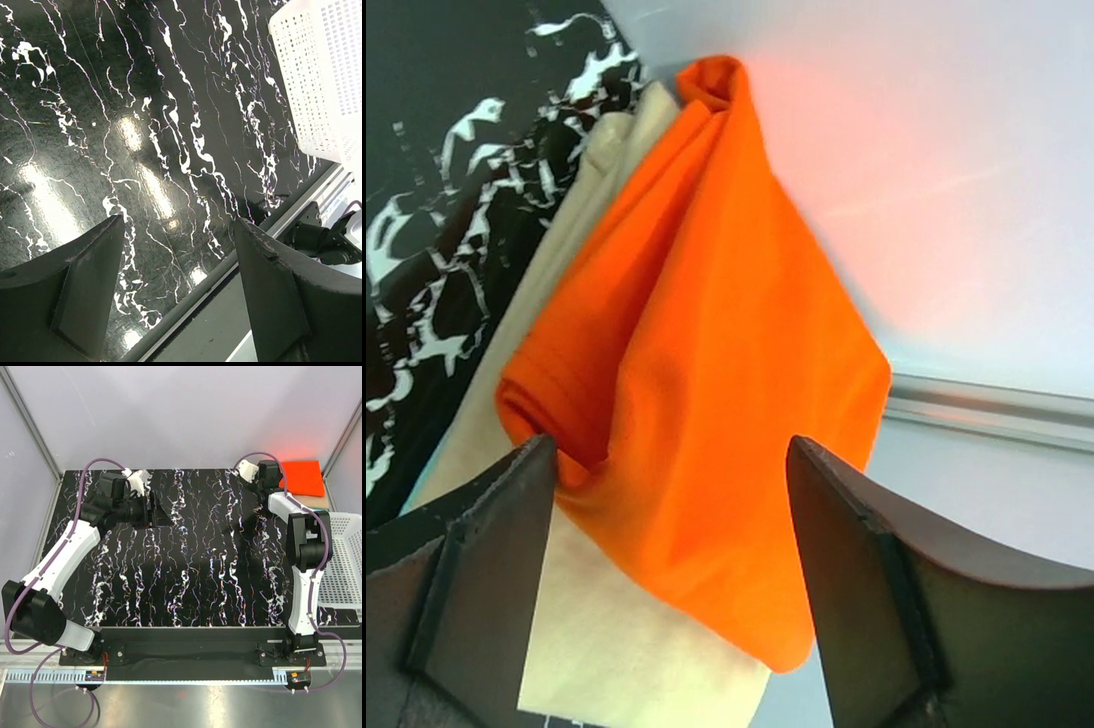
- How far am I from the tan t-shirt located at (594, 668), measured at the fingertips, in centimetres? Answer in JSON.
- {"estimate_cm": 11.3}
